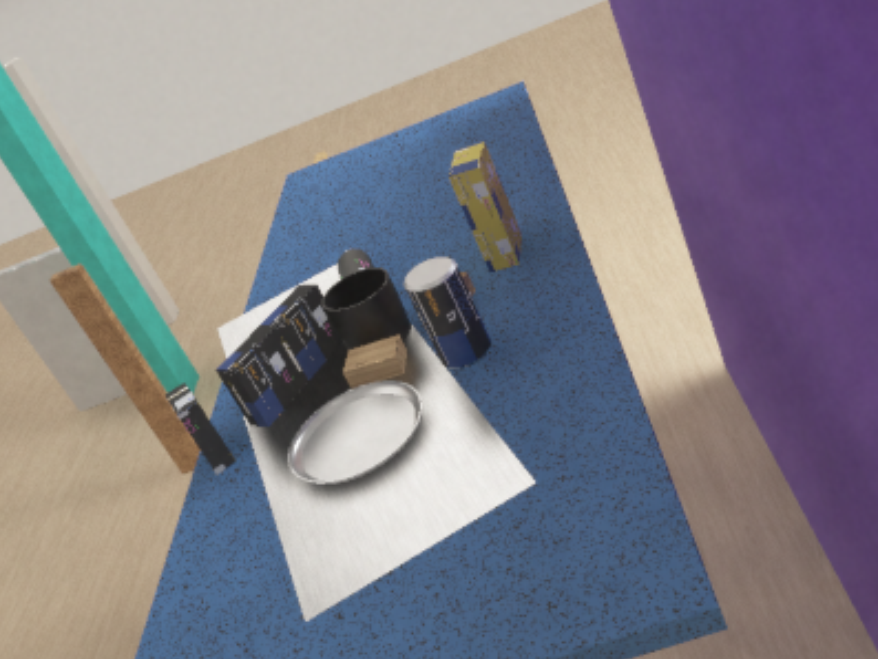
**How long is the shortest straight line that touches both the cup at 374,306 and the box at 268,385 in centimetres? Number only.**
1.5

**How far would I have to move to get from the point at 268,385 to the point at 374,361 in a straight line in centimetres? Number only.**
14.0

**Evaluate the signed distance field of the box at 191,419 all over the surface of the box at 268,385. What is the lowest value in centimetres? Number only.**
3.8

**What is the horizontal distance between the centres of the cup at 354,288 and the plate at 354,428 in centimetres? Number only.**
20.3

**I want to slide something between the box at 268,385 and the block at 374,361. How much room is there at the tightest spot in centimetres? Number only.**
6.3

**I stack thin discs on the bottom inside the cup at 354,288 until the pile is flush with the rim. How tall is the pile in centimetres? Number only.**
7.3

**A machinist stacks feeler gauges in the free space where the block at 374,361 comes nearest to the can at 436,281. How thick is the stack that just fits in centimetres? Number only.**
5.0

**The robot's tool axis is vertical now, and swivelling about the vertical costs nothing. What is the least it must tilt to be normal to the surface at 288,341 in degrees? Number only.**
90

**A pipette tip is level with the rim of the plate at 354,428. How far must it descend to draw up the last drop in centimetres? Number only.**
1.0

